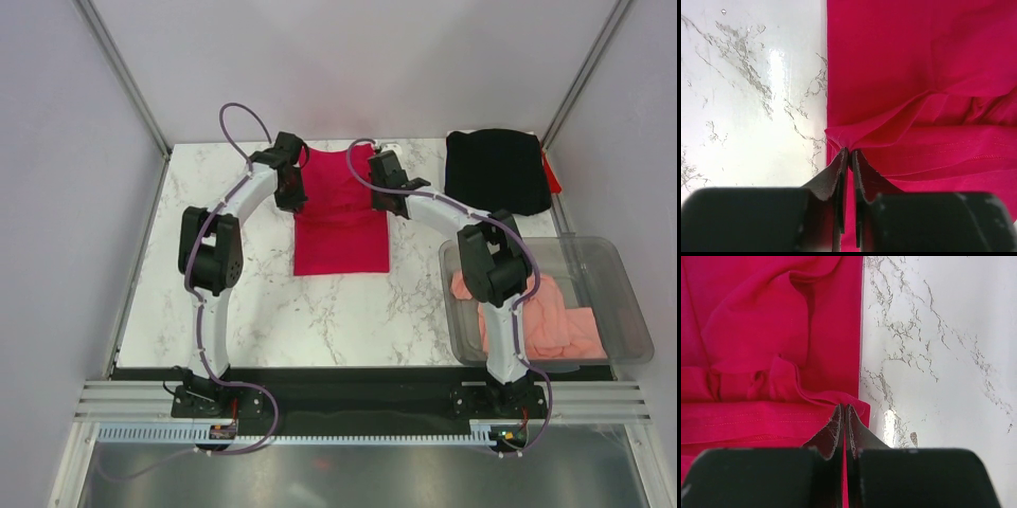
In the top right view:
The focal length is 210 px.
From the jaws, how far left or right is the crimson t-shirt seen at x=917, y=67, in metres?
Roughly 0.057 m right for the crimson t-shirt seen at x=917, y=67.
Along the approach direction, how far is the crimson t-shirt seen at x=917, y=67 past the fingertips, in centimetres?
About 6.8 cm along the axis.
